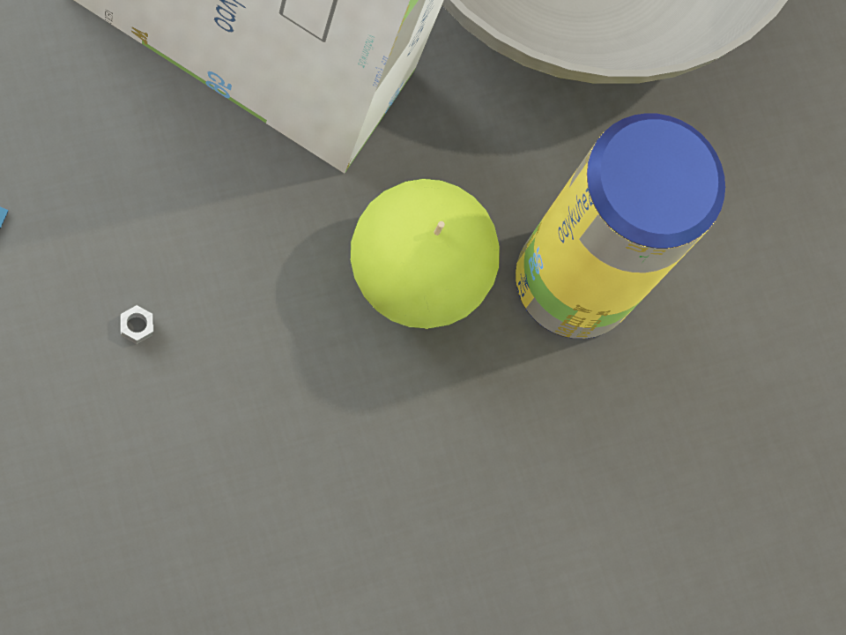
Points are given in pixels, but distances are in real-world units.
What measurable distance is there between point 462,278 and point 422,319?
2.5 cm

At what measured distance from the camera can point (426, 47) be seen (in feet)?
2.90

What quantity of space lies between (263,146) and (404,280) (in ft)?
0.34

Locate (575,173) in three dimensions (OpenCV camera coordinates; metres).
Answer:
(0.058, -0.055, 0.765)

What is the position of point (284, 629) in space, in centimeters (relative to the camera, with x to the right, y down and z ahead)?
(-5.6, 12.5, 80.4)

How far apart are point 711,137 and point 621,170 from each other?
0.17 m

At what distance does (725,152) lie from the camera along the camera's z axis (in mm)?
896

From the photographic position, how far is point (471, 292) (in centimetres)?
81.1

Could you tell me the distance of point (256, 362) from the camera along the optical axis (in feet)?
2.73

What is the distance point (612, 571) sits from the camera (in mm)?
834

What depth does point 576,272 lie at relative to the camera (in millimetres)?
786

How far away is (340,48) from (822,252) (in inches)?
10.11

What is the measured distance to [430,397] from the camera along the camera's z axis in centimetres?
84.1

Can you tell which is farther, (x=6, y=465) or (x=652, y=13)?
(x=652, y=13)

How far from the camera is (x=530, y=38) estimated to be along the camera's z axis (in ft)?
2.89

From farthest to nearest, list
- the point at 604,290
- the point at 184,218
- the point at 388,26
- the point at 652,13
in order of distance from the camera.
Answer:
the point at 652,13 > the point at 184,218 > the point at 604,290 > the point at 388,26

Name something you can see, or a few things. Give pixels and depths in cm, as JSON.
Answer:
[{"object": "nut", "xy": [142, 315], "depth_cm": 82.5}]

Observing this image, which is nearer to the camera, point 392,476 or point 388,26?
point 388,26
